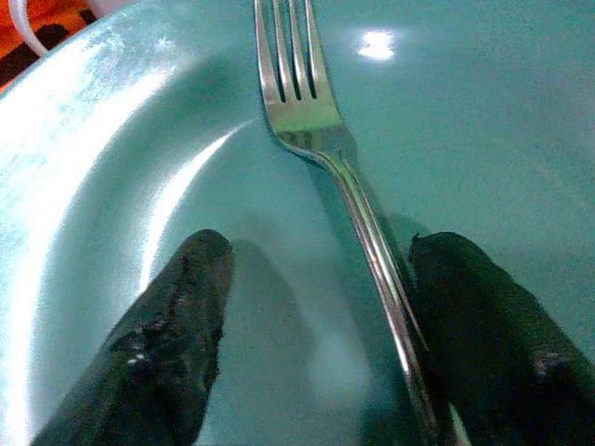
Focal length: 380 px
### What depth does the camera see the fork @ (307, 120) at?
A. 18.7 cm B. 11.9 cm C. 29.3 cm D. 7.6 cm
B.

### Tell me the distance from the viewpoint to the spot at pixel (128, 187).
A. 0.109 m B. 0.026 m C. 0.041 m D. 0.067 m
A.

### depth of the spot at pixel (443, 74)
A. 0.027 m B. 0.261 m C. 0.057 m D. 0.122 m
D.

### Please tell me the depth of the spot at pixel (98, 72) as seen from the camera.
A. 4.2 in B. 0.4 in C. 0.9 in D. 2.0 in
A.

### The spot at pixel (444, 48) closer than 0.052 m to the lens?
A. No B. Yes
A.

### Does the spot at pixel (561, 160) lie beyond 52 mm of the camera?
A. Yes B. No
A.

